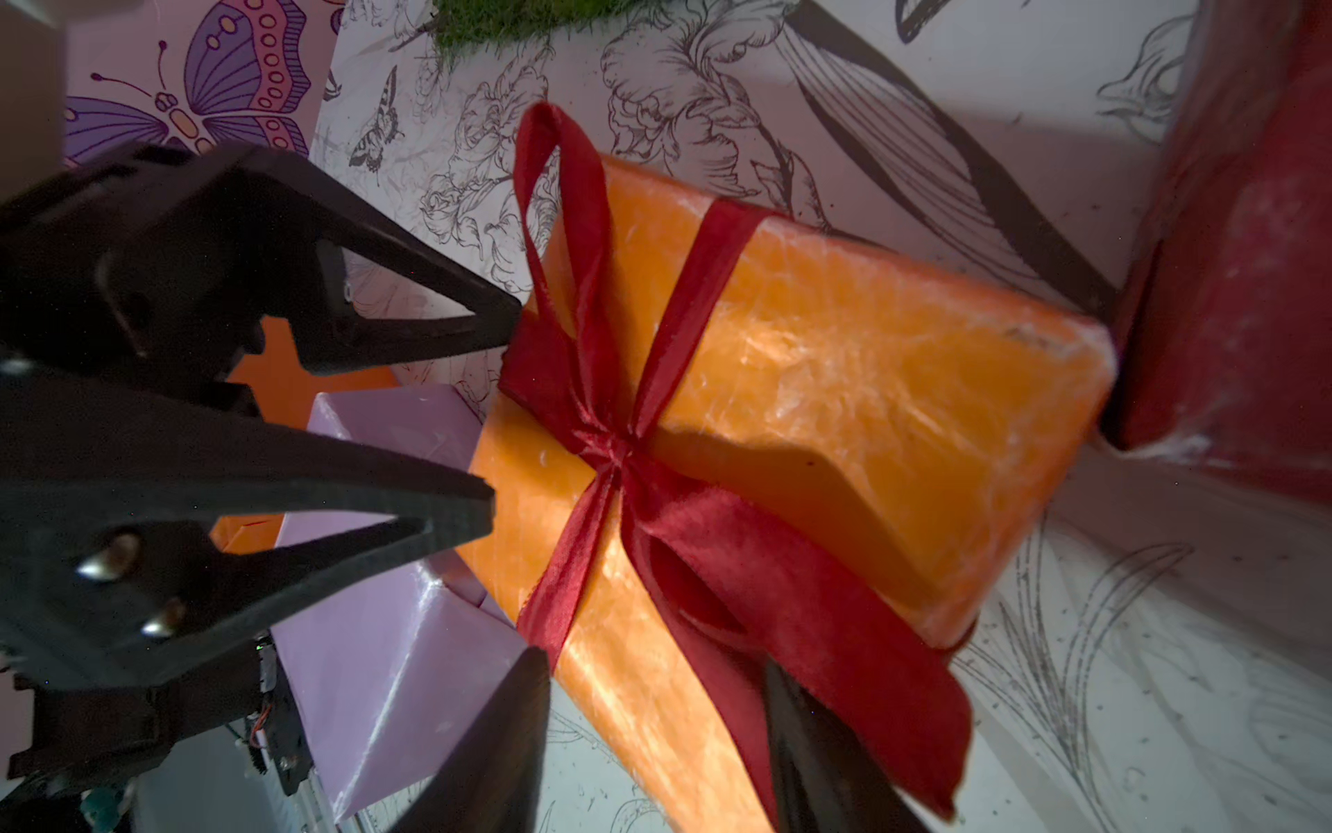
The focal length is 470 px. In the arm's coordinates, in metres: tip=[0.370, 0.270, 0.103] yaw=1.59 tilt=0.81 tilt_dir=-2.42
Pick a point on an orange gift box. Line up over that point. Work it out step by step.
Orange gift box: at (890, 397)
Spot straight below the gripper: (680, 659)
Gap right in the picture ~ 0.044 m
Gap up in the picture ~ 0.051 m
Picture right, in the arm's axes = (cos(yaw), sin(yaw)) = (cos(1.59), sin(1.59)) = (-0.019, 1.000)
Picture up, in the arm's axes = (-sin(yaw), cos(yaw)) = (-1.000, -0.019)
Move = gap right * picture right + gap up * picture up = 0.044 * (-0.019, 1.000) + 0.051 * (-1.000, -0.019) = (-0.052, 0.043) m
Goal = tip + move = (0.370, 0.270) + (-0.052, 0.043) = (0.318, 0.313) m
Distance to move = sqrt((-0.052)**2 + 0.043**2) = 0.067 m
Lined up to begin with (within 0.02 m)? 0.067 >= 0.02, so no
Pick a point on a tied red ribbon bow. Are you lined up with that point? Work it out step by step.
Tied red ribbon bow: at (751, 594)
Spot straight below the gripper: (680, 659)
Gap right in the picture ~ 0.020 m
Gap up in the picture ~ 0.017 m
Picture right, in the arm's axes = (cos(yaw), sin(yaw)) = (cos(1.59), sin(1.59)) = (-0.019, 1.000)
Picture up, in the arm's axes = (-sin(yaw), cos(yaw)) = (-1.000, -0.019)
Move = gap right * picture right + gap up * picture up = 0.020 * (-0.019, 1.000) + 0.017 * (-1.000, -0.019) = (-0.017, 0.020) m
Goal = tip + move = (0.370, 0.270) + (-0.017, 0.020) = (0.353, 0.290) m
Distance to move = sqrt((-0.017)**2 + 0.020**2) = 0.026 m
Lined up (within 0.02 m)? 0.026 >= 0.02, so no
